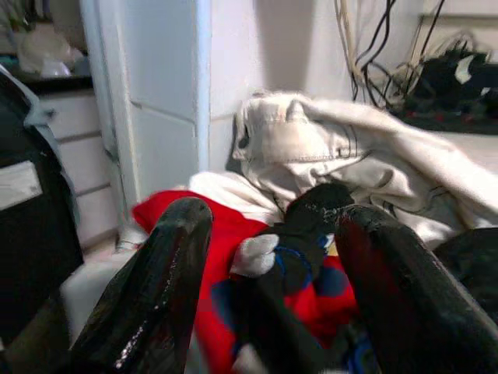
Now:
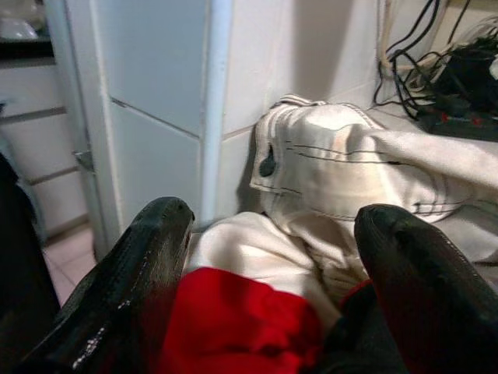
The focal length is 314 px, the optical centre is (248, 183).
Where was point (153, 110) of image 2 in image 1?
[161, 106]
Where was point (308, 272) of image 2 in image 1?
[272, 212]
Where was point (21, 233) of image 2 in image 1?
[64, 214]
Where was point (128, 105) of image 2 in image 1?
[144, 106]
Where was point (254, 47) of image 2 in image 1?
[229, 56]
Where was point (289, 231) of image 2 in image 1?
[259, 185]
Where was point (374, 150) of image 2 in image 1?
[303, 113]
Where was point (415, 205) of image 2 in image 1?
[336, 151]
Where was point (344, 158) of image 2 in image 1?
[284, 120]
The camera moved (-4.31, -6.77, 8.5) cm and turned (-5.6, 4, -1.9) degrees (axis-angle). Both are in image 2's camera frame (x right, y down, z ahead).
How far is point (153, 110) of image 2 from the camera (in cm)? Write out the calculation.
In image 1: (161, 106)
Lens distortion: small
Corrected for the turn = (161, 106) rotated by (5.6, -4, 1.9) degrees = (137, 67)
Shift in y = 67 - 110 = -43 px
Pixels from centre = 67 - 183 = -116 px
Depth = (focal length * move down - pixels from centre * move ahead) / shift = (314 * (-6.77) - (-116) * 8.5) / (-43) = (-2125.78 - (-986)) / (-43) = -1139.78 / (-43) = 26.5 cm
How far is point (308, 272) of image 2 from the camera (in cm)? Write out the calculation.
In image 1: (272, 212)
Lens distortion: small
Corrected for the turn = (272, 212) rotated by (5.6, -4, 1.9) degrees = (250, 182)
Shift in y = 182 - 272 = -90 px
Pixels from centre = 182 - 183 = -1 px
Depth = (focal length * move down - pixels from centre * move ahead) / shift = (314 * (-6.77) - (-1) * 8.5) / (-90) = (-2125.78 - (-8.5)) / (-90) = -2117.28 / (-90) = 23.5 cm
